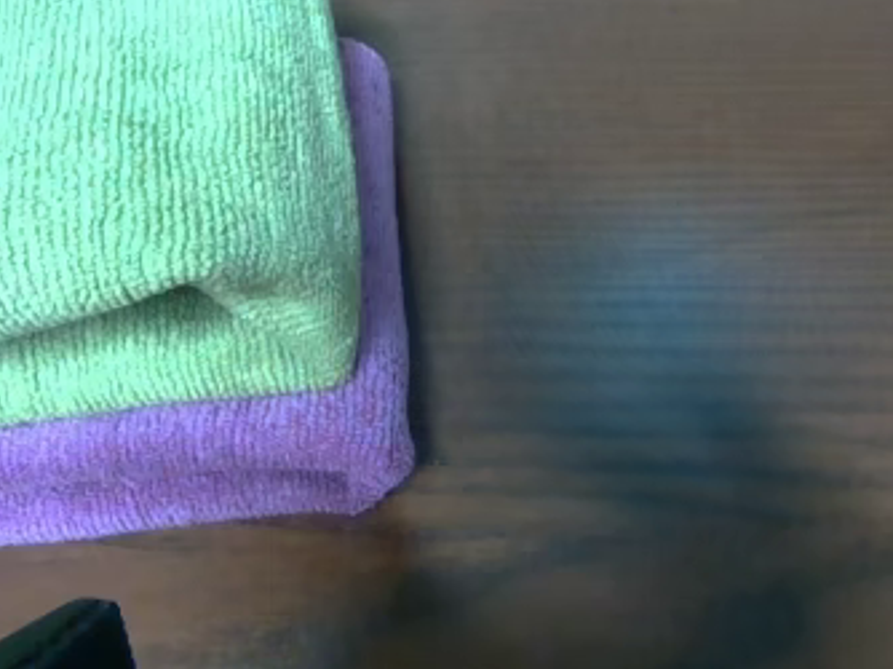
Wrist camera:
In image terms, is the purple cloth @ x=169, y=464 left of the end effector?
Yes
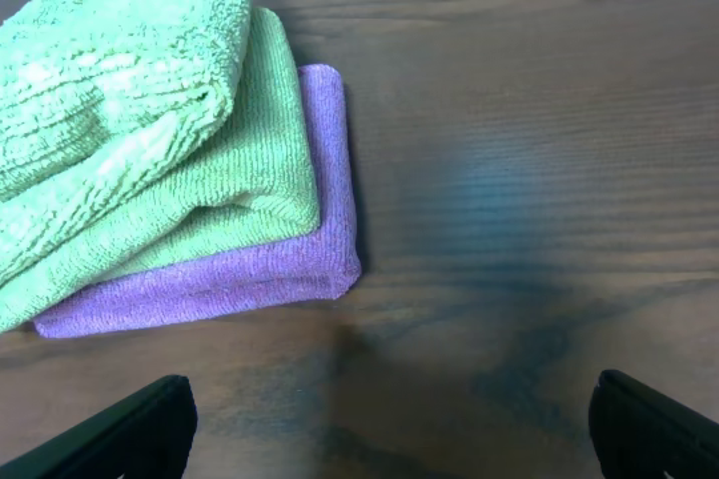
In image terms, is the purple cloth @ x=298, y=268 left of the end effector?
Yes
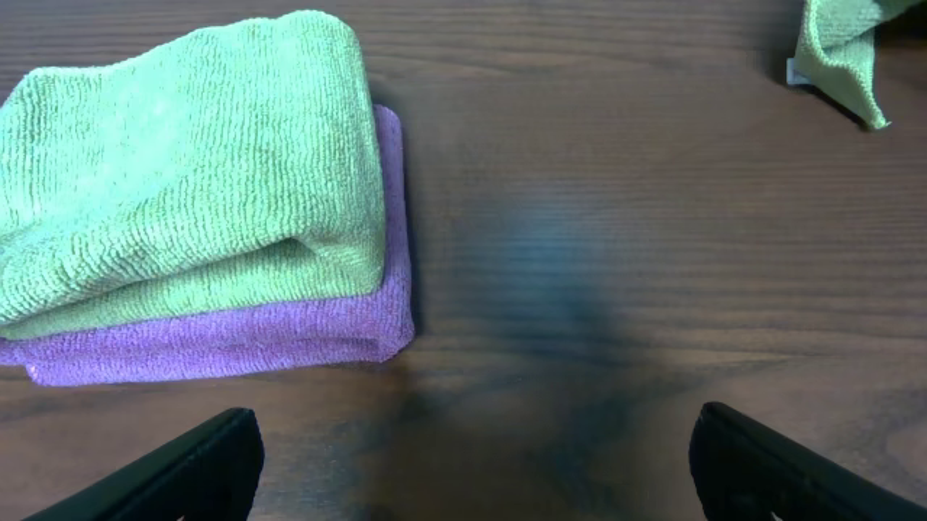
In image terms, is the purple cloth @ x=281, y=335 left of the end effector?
Yes
